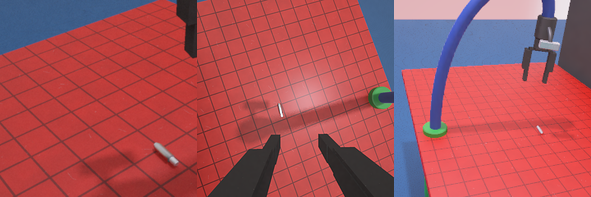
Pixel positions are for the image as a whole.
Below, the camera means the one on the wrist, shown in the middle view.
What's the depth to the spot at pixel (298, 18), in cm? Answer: Roughly 35.8 centimetres.
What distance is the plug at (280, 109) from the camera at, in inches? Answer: Roughly 12.8 inches.
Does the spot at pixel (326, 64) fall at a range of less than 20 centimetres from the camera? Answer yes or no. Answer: No.
